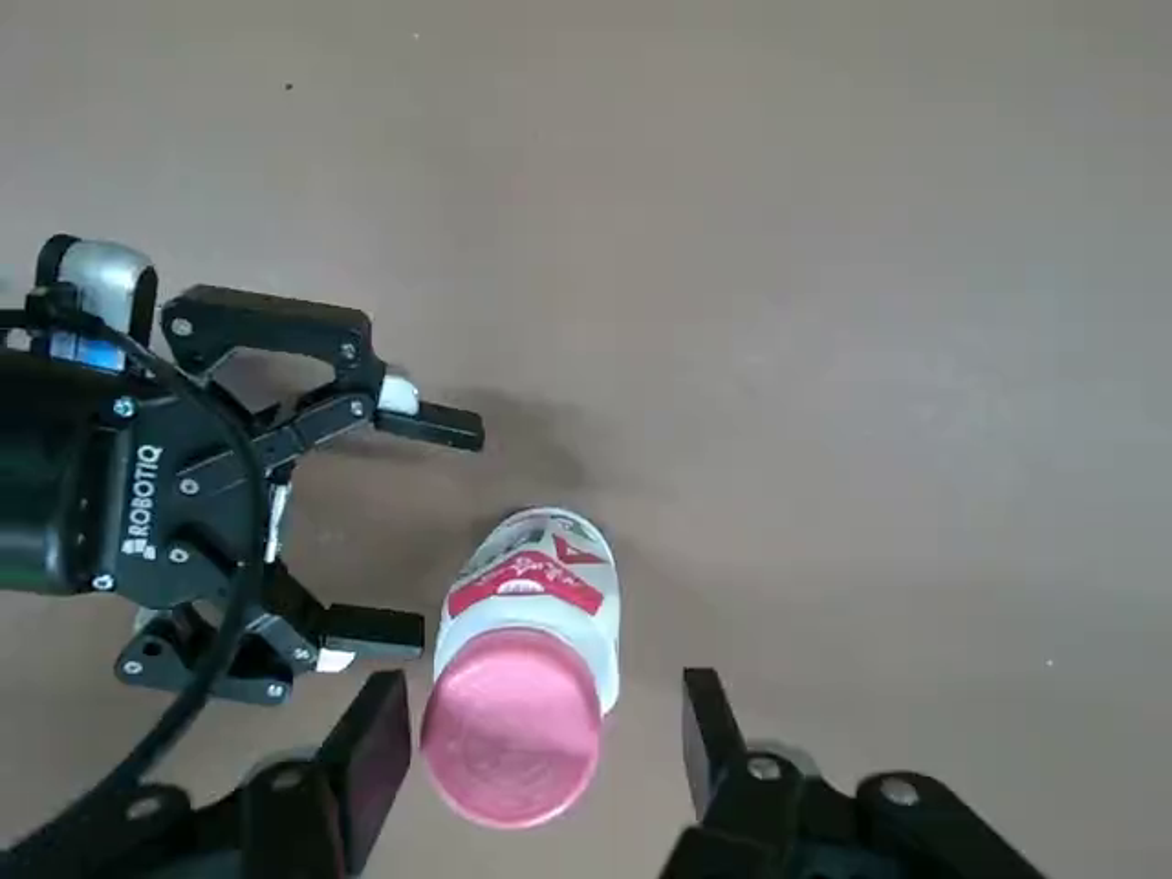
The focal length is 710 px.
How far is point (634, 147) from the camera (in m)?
0.355
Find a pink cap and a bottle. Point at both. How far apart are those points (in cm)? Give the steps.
Pink cap: at (510, 737), depth ~ 14.2 cm
Bottle: at (526, 641), depth ~ 14.5 cm
Offset across the image ~ 1.9 cm
Depth offset = 14.5 - 14.2 = 0.3 cm
Straight-line distance = sqrt(offset across the image**2 + depth offset**2) = sqrt(1.9**2 + 0.3**2) = 1.9 cm
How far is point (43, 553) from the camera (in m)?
0.180
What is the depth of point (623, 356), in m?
0.355
